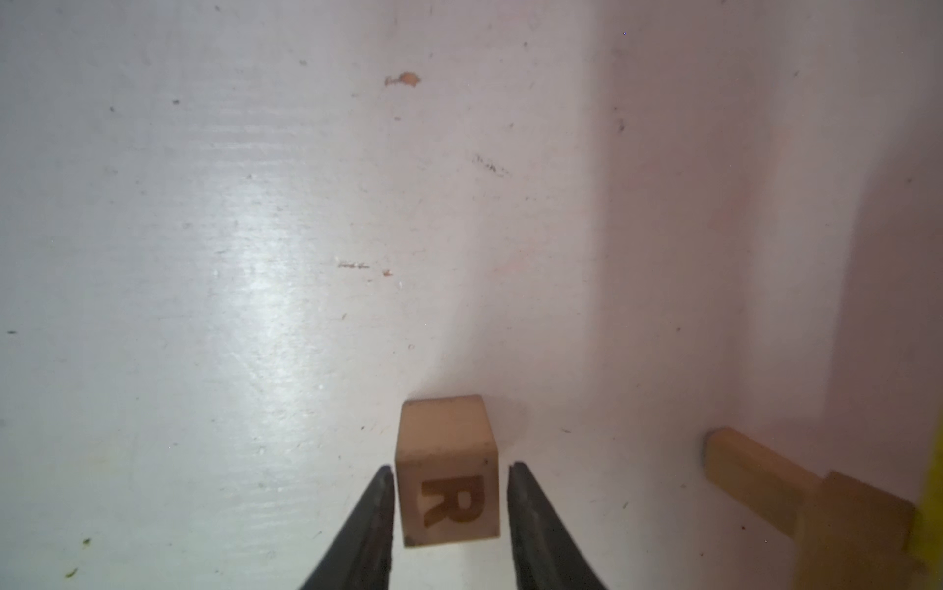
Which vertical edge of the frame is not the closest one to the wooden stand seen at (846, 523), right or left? left
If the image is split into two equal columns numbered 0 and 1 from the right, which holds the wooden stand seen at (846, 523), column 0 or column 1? column 0
